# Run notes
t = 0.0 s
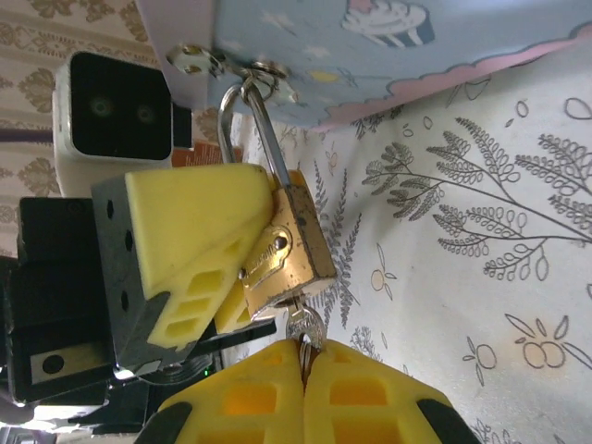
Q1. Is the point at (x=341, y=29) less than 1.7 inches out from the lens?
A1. no

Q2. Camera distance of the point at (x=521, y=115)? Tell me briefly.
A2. 3.3 inches, roughly.

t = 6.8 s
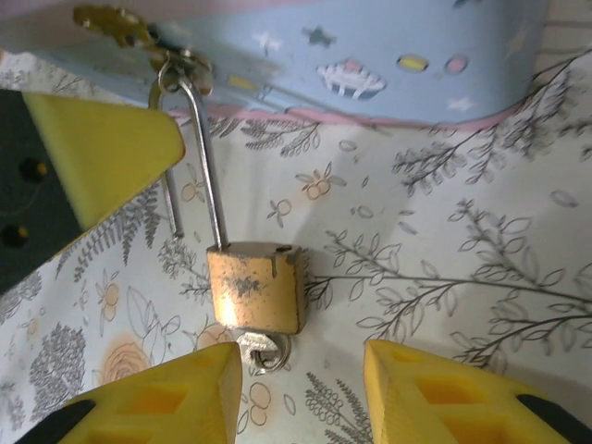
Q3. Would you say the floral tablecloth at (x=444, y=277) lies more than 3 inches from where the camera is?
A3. yes

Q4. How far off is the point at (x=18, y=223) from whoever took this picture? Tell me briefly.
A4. Maybe 3.5 inches.

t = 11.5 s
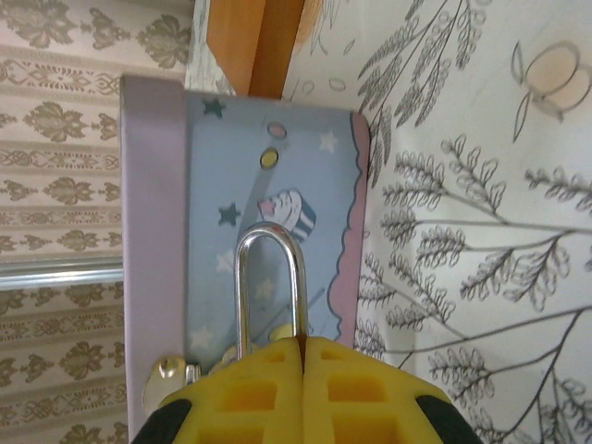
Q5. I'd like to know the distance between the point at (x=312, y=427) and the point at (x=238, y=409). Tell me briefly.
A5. Estimated: 0.8 inches.

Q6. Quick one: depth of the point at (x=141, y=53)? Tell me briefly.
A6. Roughly 17.4 inches.

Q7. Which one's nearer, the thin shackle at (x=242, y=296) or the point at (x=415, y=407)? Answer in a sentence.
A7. I'd say the point at (x=415, y=407).

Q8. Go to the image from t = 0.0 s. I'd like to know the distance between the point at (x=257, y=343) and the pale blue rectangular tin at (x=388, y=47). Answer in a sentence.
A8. I'd say 10.0 inches.

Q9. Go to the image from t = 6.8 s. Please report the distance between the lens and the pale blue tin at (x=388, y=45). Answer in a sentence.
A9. I'd estimate 2.8 inches.

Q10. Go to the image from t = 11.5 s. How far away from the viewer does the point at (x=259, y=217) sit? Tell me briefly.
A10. Approximately 4.3 inches.

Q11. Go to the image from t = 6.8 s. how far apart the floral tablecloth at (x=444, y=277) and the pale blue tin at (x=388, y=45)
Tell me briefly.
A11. Around 2.4 inches, point to point.

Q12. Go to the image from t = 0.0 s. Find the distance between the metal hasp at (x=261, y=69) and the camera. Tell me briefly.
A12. 4.2 inches from the camera.

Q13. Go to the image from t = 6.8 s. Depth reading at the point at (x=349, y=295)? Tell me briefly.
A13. Maybe 4.3 inches.

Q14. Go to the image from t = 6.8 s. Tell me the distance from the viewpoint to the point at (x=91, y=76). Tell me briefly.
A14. Approximately 5.3 inches.

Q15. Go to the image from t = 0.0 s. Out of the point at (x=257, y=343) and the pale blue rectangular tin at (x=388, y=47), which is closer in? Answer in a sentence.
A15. The closer one is the pale blue rectangular tin at (x=388, y=47).

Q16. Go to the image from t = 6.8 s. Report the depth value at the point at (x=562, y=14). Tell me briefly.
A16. Estimated at 3.6 inches.

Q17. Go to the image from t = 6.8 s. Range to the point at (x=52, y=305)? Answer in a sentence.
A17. That's 8.0 inches.

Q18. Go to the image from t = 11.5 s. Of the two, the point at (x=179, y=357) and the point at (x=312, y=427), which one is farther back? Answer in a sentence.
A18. The point at (x=179, y=357) is deeper.

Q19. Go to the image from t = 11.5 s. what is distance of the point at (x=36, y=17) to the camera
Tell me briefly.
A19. Maybe 15.1 inches.

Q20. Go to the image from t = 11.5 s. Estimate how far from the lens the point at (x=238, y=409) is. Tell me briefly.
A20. 2.7 inches from the camera.

